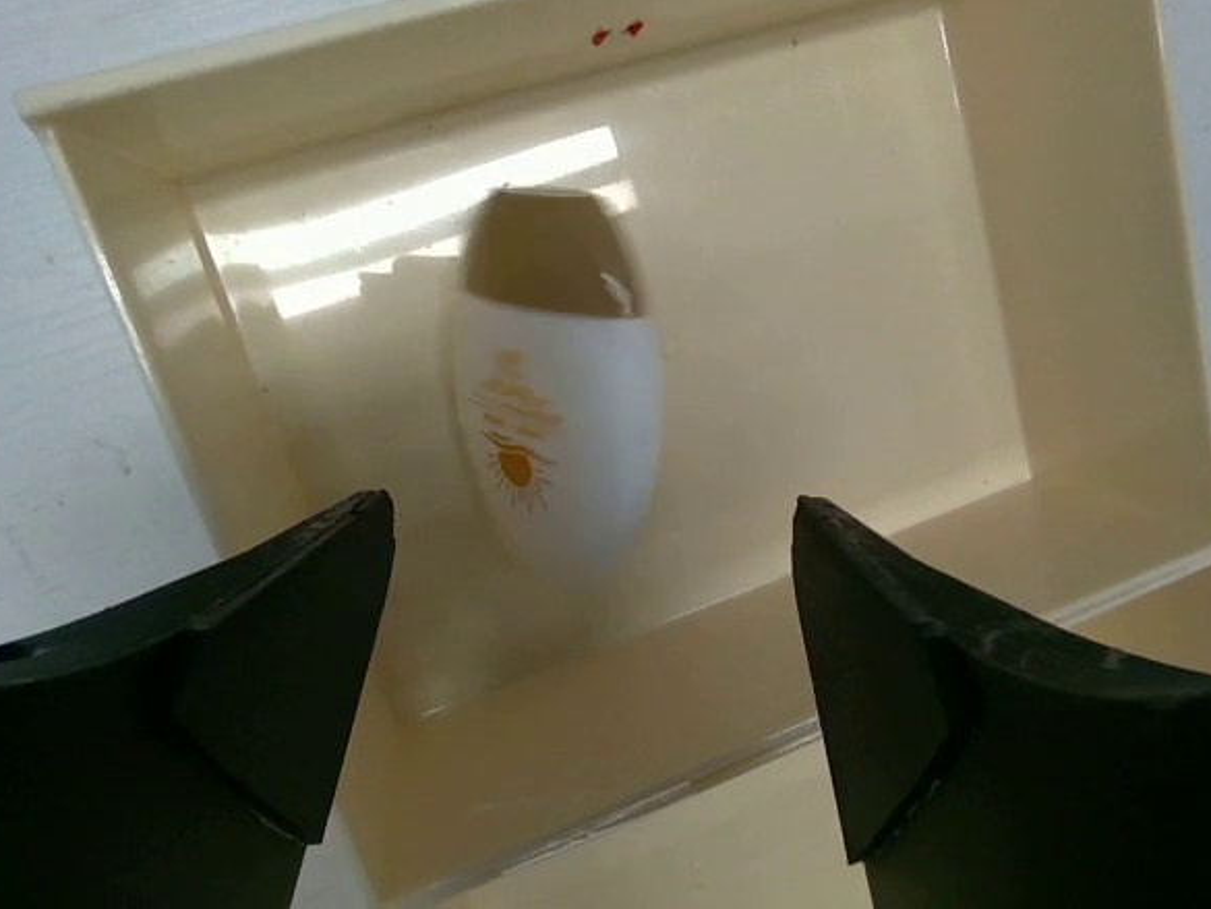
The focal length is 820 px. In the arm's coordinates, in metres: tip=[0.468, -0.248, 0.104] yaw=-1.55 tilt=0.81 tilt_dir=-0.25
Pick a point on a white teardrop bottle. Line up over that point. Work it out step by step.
White teardrop bottle: at (557, 361)
Going straight down, the gripper lands at: (538, 461)
Error right in the image ≈ 0.004 m
Error up in the image ≈ 0.025 m
Image right, in the arm's axes = (cos(yaw), sin(yaw)) = (cos(-1.55), sin(-1.55)) = (0.021, -1.000)
Image up, in the arm's axes = (-sin(yaw), cos(yaw)) = (1.000, 0.021)
Move = error right * image right + error up * image up = 0.004 * (0.021, -1.000) + 0.025 * (1.000, 0.021) = (0.025, -0.003) m
Target = tip + move = (0.468, -0.248) + (0.025, -0.003) = (0.493, -0.251) m
Length of the move = sqrt(0.025^2 + (-0.003)^2) = 0.025 m
Lined up to begin with (within 0.02 m)? 0.025 >= 0.02, so no
